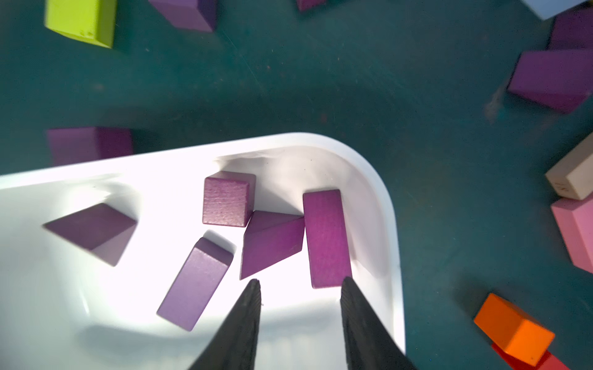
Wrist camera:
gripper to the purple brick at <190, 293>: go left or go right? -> Left, no doubt.
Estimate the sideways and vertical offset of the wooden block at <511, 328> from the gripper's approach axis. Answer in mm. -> Shift 168 mm to the right and 86 mm down.
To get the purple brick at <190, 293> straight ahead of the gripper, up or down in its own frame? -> It's down in the gripper's frame.
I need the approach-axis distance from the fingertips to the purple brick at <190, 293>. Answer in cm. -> 3.9 cm in the pointing direction.
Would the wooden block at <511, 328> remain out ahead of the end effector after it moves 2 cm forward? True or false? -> True.
